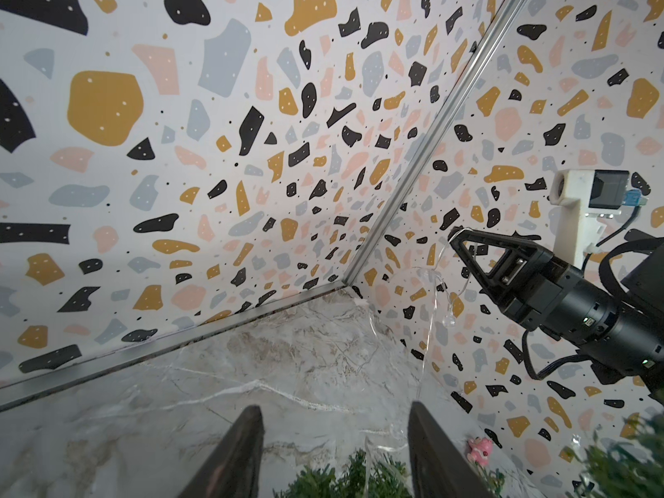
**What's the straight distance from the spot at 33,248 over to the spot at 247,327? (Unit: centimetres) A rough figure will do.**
33cm

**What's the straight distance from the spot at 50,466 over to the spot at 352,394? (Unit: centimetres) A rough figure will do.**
43cm

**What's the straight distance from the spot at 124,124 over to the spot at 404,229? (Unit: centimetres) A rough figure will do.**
64cm

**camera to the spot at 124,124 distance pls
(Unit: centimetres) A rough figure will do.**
27cm

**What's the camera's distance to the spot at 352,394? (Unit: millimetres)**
545mm

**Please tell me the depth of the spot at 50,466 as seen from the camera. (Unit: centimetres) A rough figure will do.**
30cm

